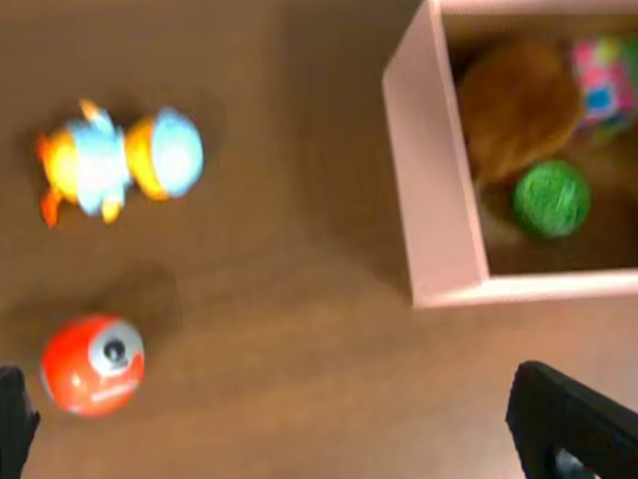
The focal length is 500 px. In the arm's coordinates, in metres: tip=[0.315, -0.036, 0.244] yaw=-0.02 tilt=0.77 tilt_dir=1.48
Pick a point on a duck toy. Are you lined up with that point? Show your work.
Duck toy: pixel (96, 158)
Where the gripper would land if lowered vertically: (246, 381)
Gap right in the image ≈ -0.103 m
Gap up in the image ≈ 0.139 m
Image right, in the arm's axes = (cos(yaw), sin(yaw)) = (cos(-0.02), sin(-0.02)) = (1.000, -0.020)
Image up, in the arm's axes = (-sin(yaw), cos(yaw)) = (0.020, 1.000)
Move = gap right * image right + gap up * image up = -0.103 * (1.000, -0.020) + 0.139 * (0.020, 1.000) = (-0.100, 0.141) m
New position = tip + move = (0.315, -0.036) + (-0.100, 0.141) = (0.215, 0.105) m
Length of the move = sqrt((-0.100)^2 + 0.141^2) = 0.173 m
Lined up (within 0.02 m)? 0.173 >= 0.02, so no
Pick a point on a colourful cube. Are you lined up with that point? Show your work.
Colourful cube: pixel (623, 96)
Where the gripper would land if lowered vertically: (246, 381)
Gap right in the image ≈ 0.266 m
Gap up in the image ≈ 0.196 m
Image right, in the arm's axes = (cos(yaw), sin(yaw)) = (cos(-0.02), sin(-0.02)) = (1.000, -0.020)
Image up, in the arm's axes = (-sin(yaw), cos(yaw)) = (0.020, 1.000)
Move = gap right * image right + gap up * image up = 0.266 * (1.000, -0.020) + 0.196 * (0.020, 1.000) = (0.270, 0.191) m
New position = tip + move = (0.315, -0.036) + (0.270, 0.191) = (0.585, 0.155) m
Length of the move = sqrt(0.270^2 + 0.191^2) = 0.331 m
Lined up (within 0.02 m)? 0.331 >= 0.02, so no
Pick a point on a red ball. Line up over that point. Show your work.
Red ball: pixel (93, 354)
Where the gripper would land if lowered vertically: (246, 381)
Gap right in the image ≈ -0.086 m
Gap up in the image ≈ 0.014 m
Image right, in the arm's axes = (cos(yaw), sin(yaw)) = (cos(-0.02), sin(-0.02)) = (1.000, -0.020)
Image up, in the arm's axes = (-sin(yaw), cos(yaw)) = (0.020, 1.000)
Move = gap right * image right + gap up * image up = -0.086 * (1.000, -0.020) + 0.014 * (0.020, 1.000) = (-0.086, 0.016) m
New position = tip + move = (0.315, -0.036) + (-0.086, 0.016) = (0.229, -0.020) m
Length of the move = sqrt((-0.086)^2 + 0.016^2) = 0.087 m
Already lined up (within 0.02 m)? 0.087 >= 0.02, so no
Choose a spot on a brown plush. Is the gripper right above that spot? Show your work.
Brown plush: pixel (519, 98)
Where the gripper would land if lowered vertically: (246, 381)
Gap right in the image ≈ 0.177 m
Gap up in the image ≈ 0.181 m
Image right, in the arm's axes = (cos(yaw), sin(yaw)) = (cos(-0.02), sin(-0.02)) = (1.000, -0.020)
Image up, in the arm's axes = (-sin(yaw), cos(yaw)) = (0.020, 1.000)
Move = gap right * image right + gap up * image up = 0.177 * (1.000, -0.020) + 0.181 * (0.020, 1.000) = (0.181, 0.177) m
New position = tip + move = (0.315, -0.036) + (0.181, 0.177) = (0.496, 0.141) m
Length of the move = sqrt(0.181^2 + 0.177^2) = 0.253 m
Lined up (within 0.02 m)? 0.253 >= 0.02, so no
